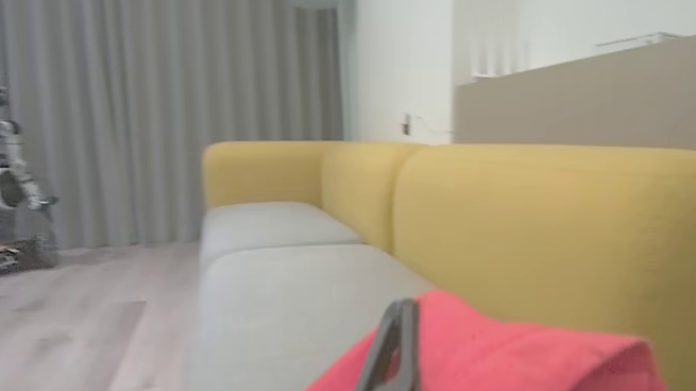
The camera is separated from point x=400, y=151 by 1.88 m.
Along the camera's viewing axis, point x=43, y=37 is 3.54 m out.
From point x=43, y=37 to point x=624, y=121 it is 3.53 m.
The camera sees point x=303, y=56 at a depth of 3.89 m.
